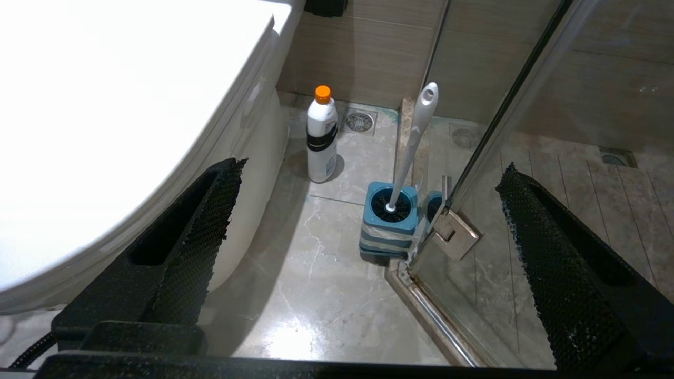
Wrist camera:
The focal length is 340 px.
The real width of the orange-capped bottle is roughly 7 centimetres.
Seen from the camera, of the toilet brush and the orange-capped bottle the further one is the orange-capped bottle.
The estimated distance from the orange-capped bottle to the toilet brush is 30 centimetres.
